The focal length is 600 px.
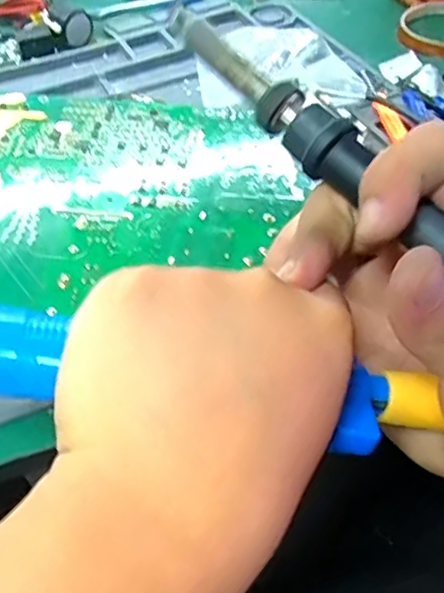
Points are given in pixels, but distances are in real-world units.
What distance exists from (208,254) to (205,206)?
0.038 metres

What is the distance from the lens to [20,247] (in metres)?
0.334

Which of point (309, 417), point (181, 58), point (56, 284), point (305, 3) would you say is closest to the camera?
point (309, 417)

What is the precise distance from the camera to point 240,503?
15.2cm

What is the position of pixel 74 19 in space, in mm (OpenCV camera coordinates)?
(-139, -259, 563)

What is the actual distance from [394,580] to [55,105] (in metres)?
0.403

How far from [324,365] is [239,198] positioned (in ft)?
0.705

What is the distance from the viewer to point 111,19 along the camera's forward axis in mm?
592

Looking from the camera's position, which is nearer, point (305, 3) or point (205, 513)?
point (205, 513)

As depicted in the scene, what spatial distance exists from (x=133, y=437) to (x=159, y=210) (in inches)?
8.71

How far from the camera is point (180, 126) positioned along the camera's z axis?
1.333 feet

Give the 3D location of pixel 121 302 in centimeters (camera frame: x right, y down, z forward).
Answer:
(-2.8, 0.2, 16.6)

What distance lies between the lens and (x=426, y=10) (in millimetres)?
598

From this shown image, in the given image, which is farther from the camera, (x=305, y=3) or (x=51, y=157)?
(x=305, y=3)

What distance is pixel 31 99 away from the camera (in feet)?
1.375

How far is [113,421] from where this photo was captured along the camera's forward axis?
0.154 meters

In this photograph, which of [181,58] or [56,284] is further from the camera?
[181,58]

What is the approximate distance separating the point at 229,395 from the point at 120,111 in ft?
1.018

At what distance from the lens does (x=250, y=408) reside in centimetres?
15.7

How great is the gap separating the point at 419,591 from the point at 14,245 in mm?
347

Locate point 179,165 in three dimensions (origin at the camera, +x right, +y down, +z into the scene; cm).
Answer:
(-2.7, -8.2, 38.1)

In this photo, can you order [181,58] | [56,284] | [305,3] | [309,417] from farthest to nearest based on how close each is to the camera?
[305,3] → [181,58] → [56,284] → [309,417]

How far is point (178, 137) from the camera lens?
0.398 meters
